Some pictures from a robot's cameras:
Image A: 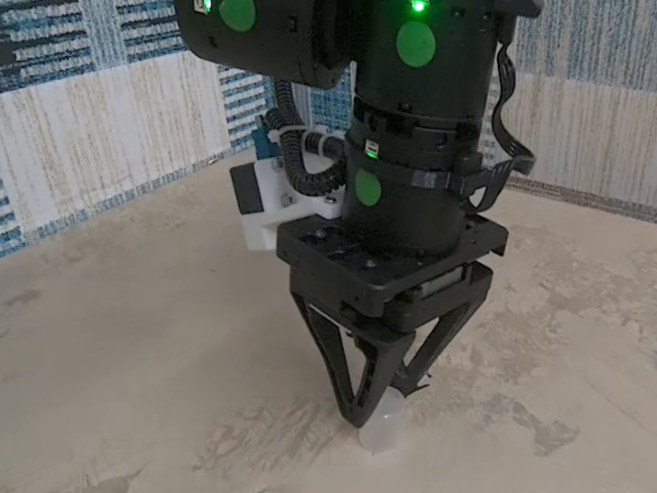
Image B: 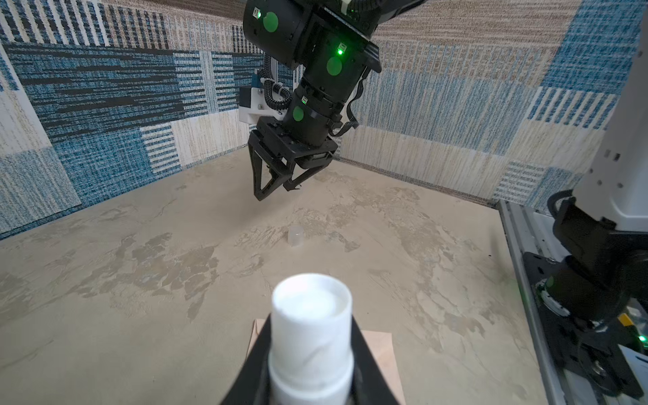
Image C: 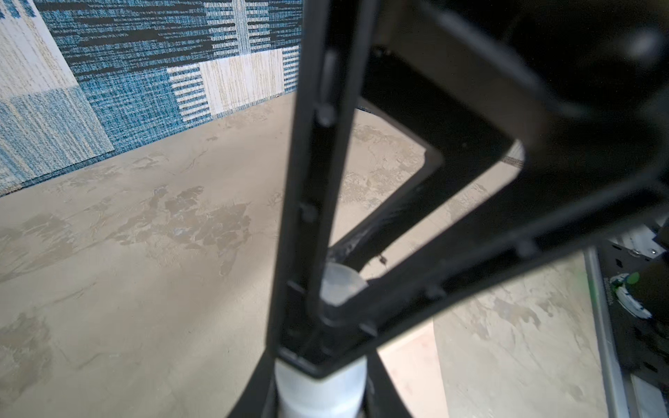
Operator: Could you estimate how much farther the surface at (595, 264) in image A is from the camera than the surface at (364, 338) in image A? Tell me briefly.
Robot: Approximately 0.218 metres.
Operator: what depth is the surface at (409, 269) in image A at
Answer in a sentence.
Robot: That's 0.262 metres.
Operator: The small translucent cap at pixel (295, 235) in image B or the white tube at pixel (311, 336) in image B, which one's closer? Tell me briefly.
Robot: The white tube, I think.
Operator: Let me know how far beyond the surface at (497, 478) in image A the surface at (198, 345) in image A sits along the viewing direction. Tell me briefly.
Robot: 0.125 metres, approximately.
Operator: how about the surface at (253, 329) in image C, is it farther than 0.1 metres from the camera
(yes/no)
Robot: yes
